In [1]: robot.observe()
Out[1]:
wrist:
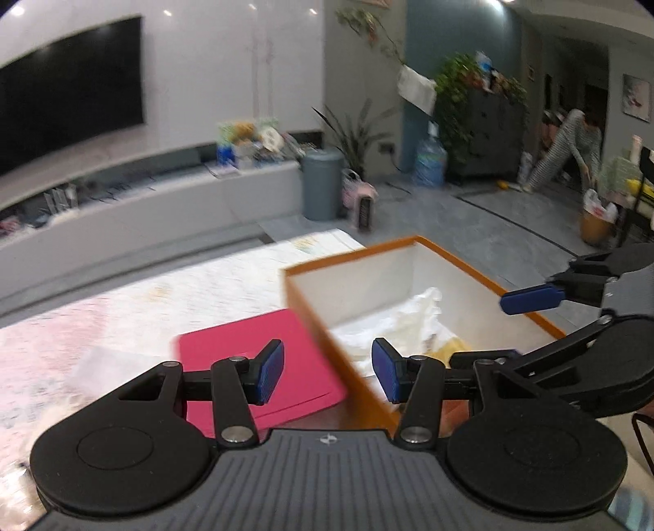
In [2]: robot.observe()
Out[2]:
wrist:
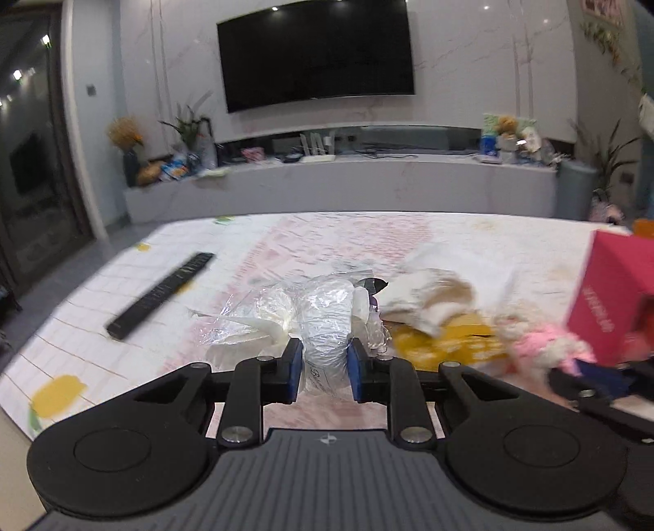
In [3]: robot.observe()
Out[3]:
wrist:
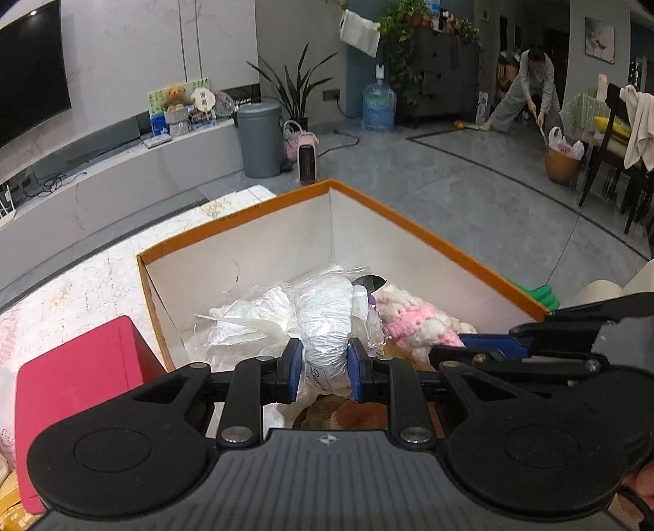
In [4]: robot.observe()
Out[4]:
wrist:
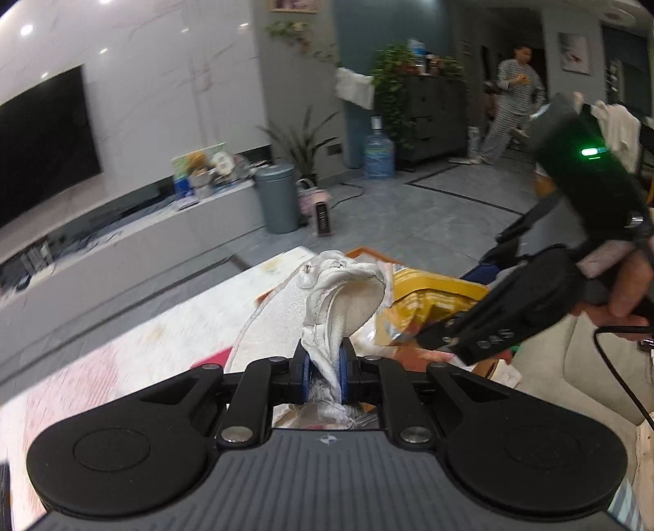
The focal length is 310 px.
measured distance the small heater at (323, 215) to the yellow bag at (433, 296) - 58.5 in
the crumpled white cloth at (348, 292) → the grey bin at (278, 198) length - 64.9 in
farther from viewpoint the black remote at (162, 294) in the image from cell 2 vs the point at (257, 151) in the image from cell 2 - The point at (257, 151) in the image from cell 2
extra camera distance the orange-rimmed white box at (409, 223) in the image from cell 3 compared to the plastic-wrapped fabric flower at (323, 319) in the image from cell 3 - 4.4 in
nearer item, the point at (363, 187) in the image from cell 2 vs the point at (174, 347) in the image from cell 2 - The point at (174, 347) in the image from cell 2
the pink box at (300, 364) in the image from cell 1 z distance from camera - 8.5 in
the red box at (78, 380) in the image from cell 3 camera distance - 4.8 in
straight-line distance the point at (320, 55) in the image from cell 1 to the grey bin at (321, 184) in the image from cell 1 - 37.0 in
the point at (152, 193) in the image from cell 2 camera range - 75.2 in
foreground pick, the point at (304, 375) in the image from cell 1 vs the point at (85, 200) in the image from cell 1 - The point at (304, 375) in the image from cell 1
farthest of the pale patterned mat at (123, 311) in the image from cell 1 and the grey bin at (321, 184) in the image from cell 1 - The grey bin
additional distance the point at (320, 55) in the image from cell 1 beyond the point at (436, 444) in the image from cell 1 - 62.0 in
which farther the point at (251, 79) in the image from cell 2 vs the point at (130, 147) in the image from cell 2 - The point at (130, 147) in the image from cell 2
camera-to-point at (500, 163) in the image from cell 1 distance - 100.8 in
